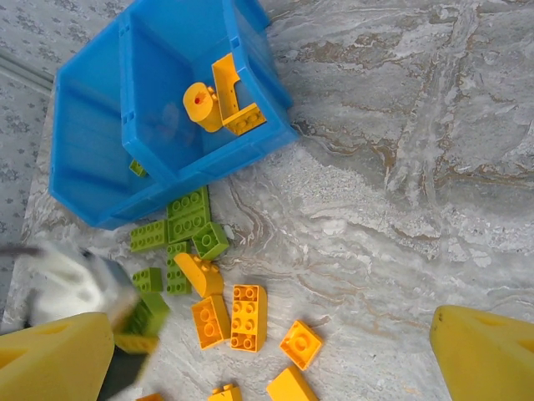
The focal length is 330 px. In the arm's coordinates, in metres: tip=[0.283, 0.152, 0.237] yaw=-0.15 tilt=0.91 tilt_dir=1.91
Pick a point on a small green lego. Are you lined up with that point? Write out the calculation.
Small green lego: pixel (210, 240)
Where the gripper would land if lowered straight down: (408, 313)
Offset right in the picture: about -0.196 m
Offset up in the picture: about 0.083 m
Picture right, in the arm's axes = (cos(yaw), sin(yaw)) = (cos(-0.15), sin(-0.15)) = (0.989, -0.149)
Picture up, in the arm's axes = (-sin(yaw), cos(yaw)) = (0.149, 0.989)
Move = offset right * picture right + offset up * picture up = -0.196 * (0.989, -0.149) + 0.083 * (0.149, 0.989) = (-0.181, 0.111) m
Goal = tip + move = (0.283, 0.152) + (-0.181, 0.111) = (0.102, 0.263) m
Length of the move = sqrt((-0.181)^2 + 0.111^2) = 0.212 m
Lined up (within 0.02 m)? 0.212 >= 0.02, so no
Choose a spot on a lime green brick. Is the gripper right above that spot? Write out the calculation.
Lime green brick: pixel (147, 321)
Where the gripper would land if lowered straight down: (408, 313)
Offset right in the picture: about -0.224 m
Offset up in the picture: about -0.004 m
Picture right, in the arm's axes = (cos(yaw), sin(yaw)) = (cos(-0.15), sin(-0.15)) = (0.989, -0.149)
Picture up, in the arm's axes = (-sin(yaw), cos(yaw)) = (0.149, 0.989)
Move = offset right * picture right + offset up * picture up = -0.224 * (0.989, -0.149) + (-0.004) * (0.149, 0.989) = (-0.222, 0.029) m
Goal = tip + move = (0.283, 0.152) + (-0.222, 0.029) = (0.061, 0.181) m
Length of the move = sqrt((-0.222)^2 + 0.029^2) = 0.224 m
Lined up (within 0.02 m)? 0.224 >= 0.02, so no
